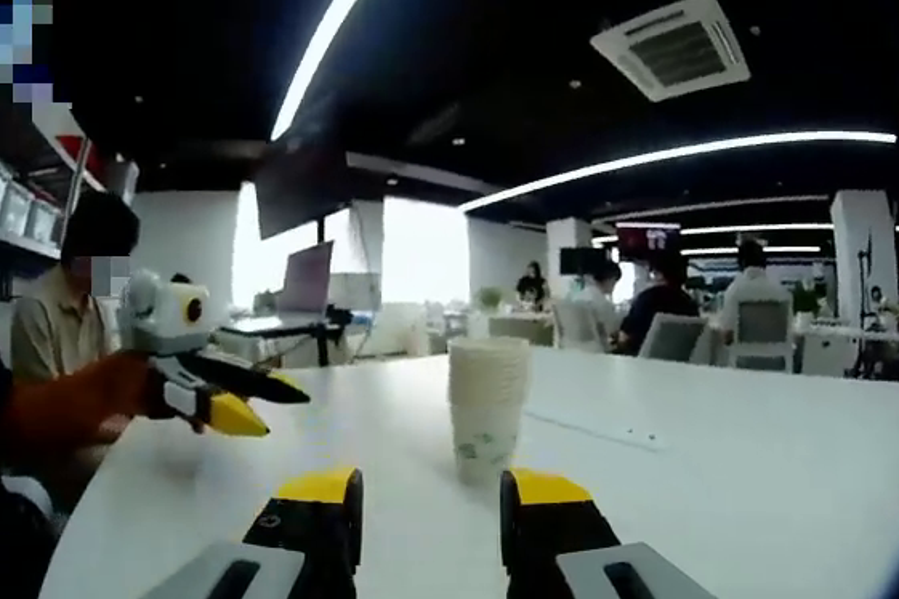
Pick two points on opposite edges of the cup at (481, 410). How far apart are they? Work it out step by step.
Physical size ≈ 6.2 cm
Edges: (451, 410), (521, 410)
Size in pixels = 521 - 451 = 70 px
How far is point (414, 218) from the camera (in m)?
5.787
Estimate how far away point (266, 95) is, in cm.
239.5
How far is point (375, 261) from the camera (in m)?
5.435
